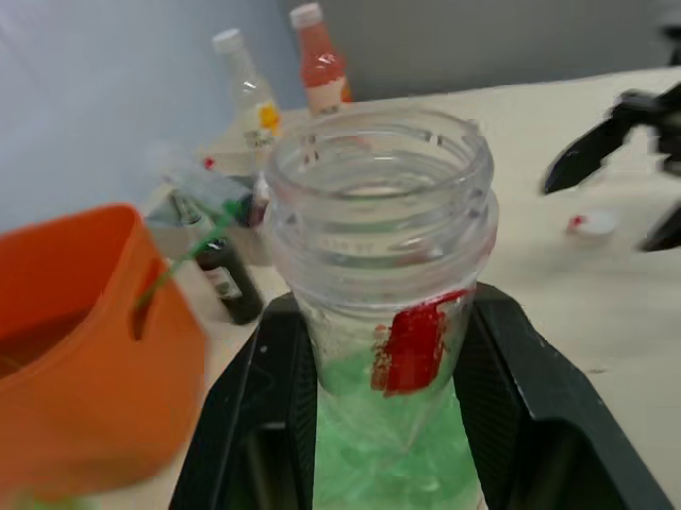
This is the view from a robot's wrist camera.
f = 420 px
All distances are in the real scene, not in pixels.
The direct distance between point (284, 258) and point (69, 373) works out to 0.217 m.
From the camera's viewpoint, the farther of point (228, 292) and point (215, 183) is point (215, 183).
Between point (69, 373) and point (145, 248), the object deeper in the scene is point (145, 248).
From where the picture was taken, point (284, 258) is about 0.063 m away.
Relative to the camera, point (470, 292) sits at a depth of 0.065 m.
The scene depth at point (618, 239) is 0.368 m.
